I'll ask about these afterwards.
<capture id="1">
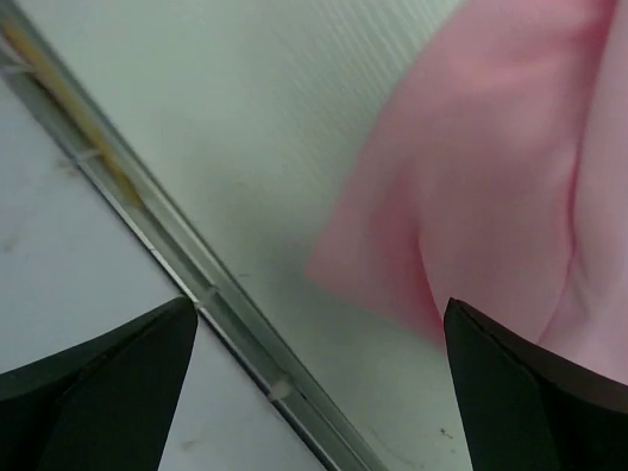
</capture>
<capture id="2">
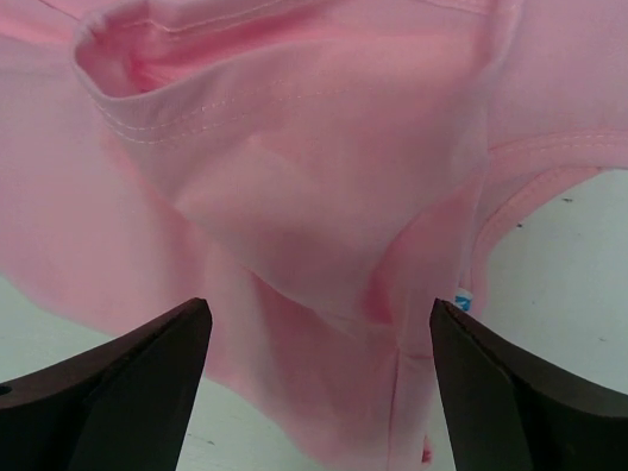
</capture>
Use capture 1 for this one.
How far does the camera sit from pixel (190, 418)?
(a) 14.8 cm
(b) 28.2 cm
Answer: b
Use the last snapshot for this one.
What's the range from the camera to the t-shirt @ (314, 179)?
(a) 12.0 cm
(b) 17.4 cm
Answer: b
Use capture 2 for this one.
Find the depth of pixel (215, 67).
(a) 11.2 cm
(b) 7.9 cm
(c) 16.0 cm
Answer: c
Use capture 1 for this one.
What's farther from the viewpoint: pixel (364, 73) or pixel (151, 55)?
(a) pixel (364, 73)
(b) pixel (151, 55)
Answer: b
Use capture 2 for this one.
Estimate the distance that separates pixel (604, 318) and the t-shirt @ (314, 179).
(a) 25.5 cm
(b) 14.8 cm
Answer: b
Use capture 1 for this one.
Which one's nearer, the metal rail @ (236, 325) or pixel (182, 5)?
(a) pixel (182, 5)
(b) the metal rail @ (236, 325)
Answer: a
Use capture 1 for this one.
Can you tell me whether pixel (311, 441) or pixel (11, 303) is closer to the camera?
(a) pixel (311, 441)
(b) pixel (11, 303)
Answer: a
